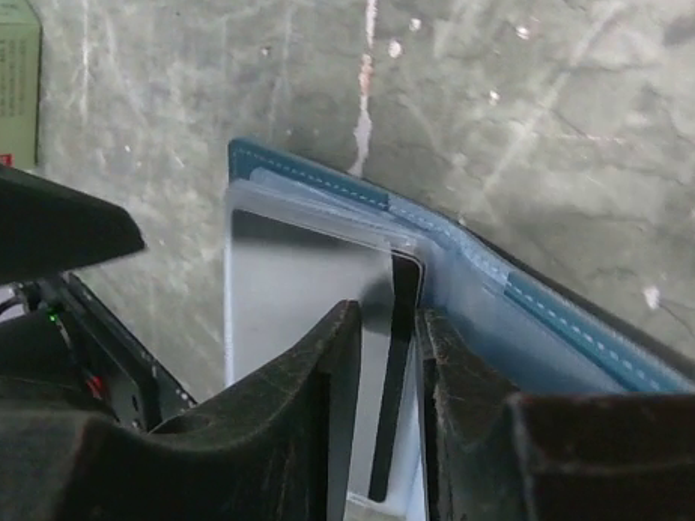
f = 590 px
**Question:** Judging by depth only, is point (x=68, y=44) nearer to the viewer than point (x=334, y=68)? Write 1 for yes and 0 for no.
**Answer:** 0

**Question:** Not the pixel distance, the real one: how far is point (x=158, y=143) from point (x=334, y=68)? Roughly is fine. Reply in plain English.
**Answer:** Measured point to point, point (x=158, y=143) and point (x=334, y=68) are 12 centimetres apart.

**Question:** Compared with point (x=453, y=176), is point (x=590, y=53) closer to the camera? Write 1 for yes and 0 for no.
**Answer:** 1

**Question:** I'd like the distance from the camera to point (x=385, y=256). Roughly is fine. Reply in plain English.
**Answer:** The distance between the lens and point (x=385, y=256) is 15 centimetres.

**Question:** Estimate the depth separation of point (x=158, y=143) relative to point (x=20, y=268). Roughly is fine. Reply in plain English.
**Answer:** Point (x=158, y=143) sits deeper in the scene than point (x=20, y=268), by 10 centimetres.

**Question:** how far between point (x=453, y=176) and point (x=590, y=53)
Roughly is fine. Reply in plain English.
**Answer:** A straight line from point (x=453, y=176) to point (x=590, y=53) would be 4 centimetres long.

